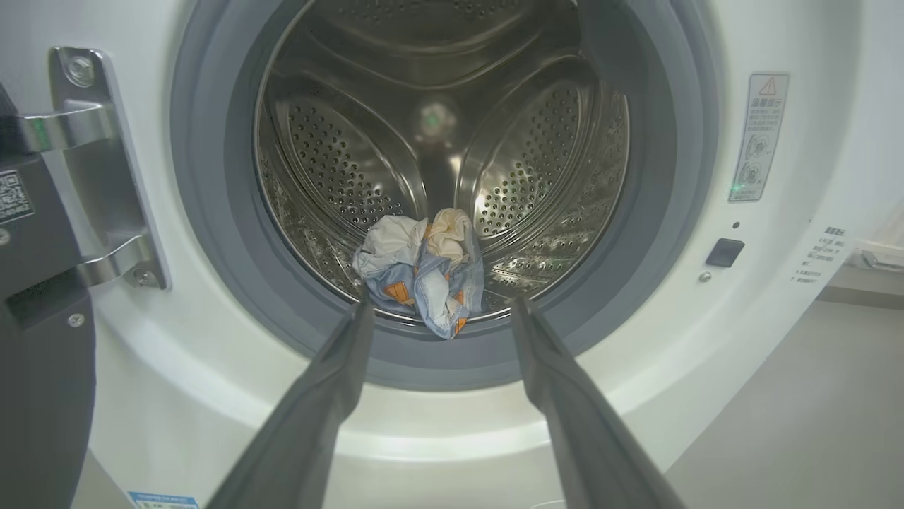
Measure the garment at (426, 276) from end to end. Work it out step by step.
True size ≈ 13.9 cm
Endpoints: (366, 284), (483, 269)
Size in the image = √((483 − 366)² + (284 − 269)²) = 118 px
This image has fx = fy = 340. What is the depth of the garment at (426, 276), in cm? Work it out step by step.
Distance from the camera = focal length × true size ÷ size in the image = 340 × 13.9 ÷ 118 = 40.1 cm
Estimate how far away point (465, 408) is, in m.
0.321
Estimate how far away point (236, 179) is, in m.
0.204
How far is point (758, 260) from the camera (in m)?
0.246
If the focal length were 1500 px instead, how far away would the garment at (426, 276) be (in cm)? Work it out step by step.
Distance from the camera = focal length × true size ÷ size in the image = 1500 × 13.9 ÷ 118 = 176.7 cm
